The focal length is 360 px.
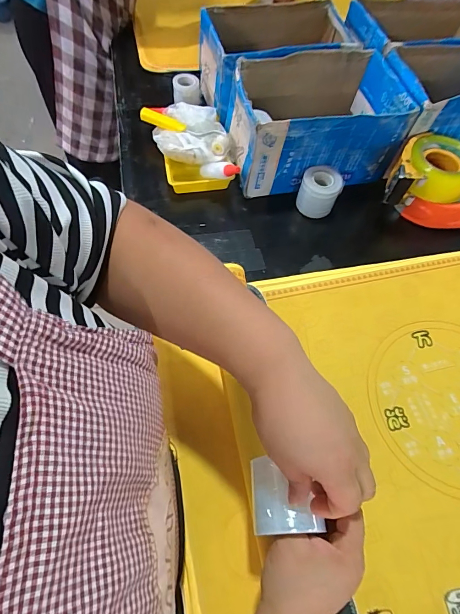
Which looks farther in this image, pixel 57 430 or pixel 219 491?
pixel 219 491

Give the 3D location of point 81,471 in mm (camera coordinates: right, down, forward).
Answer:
(-75, 84, 181)

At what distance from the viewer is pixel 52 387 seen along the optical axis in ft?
0.60

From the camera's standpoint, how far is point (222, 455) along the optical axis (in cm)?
43.9

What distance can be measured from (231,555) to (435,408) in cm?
32.6

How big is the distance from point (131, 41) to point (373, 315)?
830 mm

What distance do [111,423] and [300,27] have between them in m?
0.83

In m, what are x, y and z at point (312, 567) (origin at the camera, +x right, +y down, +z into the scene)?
(0.068, 0.214, 0.293)

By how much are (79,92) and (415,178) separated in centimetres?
82.4

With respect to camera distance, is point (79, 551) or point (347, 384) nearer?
point (79, 551)

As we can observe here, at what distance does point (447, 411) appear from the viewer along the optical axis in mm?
489

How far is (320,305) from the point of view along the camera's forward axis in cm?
55.2

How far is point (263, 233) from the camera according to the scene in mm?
641

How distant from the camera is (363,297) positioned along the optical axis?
56.3 centimetres

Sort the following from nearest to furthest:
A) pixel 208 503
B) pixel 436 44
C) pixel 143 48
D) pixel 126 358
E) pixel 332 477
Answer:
pixel 126 358
pixel 332 477
pixel 208 503
pixel 436 44
pixel 143 48

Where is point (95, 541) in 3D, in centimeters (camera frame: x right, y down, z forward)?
(-6.8, 11.9, 18.1)

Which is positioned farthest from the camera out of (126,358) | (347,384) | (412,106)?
(412,106)

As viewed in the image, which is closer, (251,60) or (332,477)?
(332,477)

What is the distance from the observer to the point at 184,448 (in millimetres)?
441

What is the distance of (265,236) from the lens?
0.64 m

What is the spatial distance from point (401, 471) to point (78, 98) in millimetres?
1059

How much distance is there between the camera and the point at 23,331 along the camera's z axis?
0.18 meters

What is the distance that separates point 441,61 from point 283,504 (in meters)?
0.82
